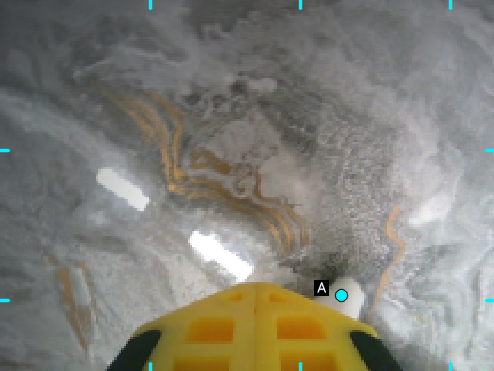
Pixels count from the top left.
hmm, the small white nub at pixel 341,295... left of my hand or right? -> right
